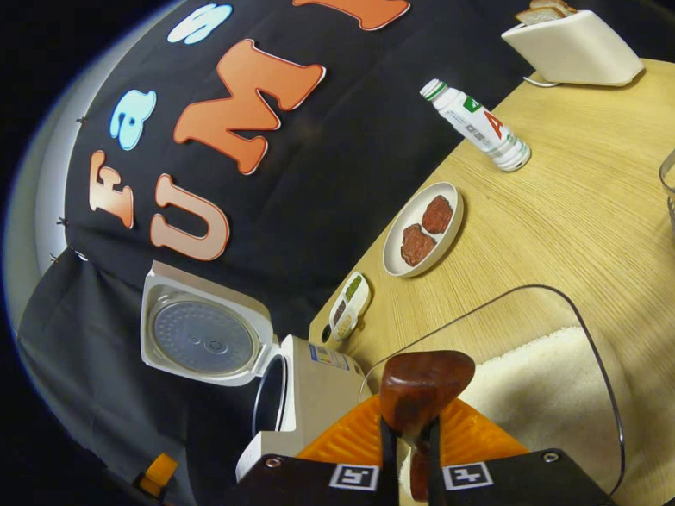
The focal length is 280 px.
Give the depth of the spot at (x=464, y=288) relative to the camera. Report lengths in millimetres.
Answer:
About 347 millimetres from the camera.
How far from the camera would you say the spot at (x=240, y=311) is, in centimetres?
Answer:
That's 41.2 centimetres.
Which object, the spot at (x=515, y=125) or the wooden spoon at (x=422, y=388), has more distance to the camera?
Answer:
The more distant is the spot at (x=515, y=125).
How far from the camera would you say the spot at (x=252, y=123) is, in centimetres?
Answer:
Somewhere near 62.9 centimetres.
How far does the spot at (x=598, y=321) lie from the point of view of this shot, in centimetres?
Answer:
Depth: 14.8 centimetres.
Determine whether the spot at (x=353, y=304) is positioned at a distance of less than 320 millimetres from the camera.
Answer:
No
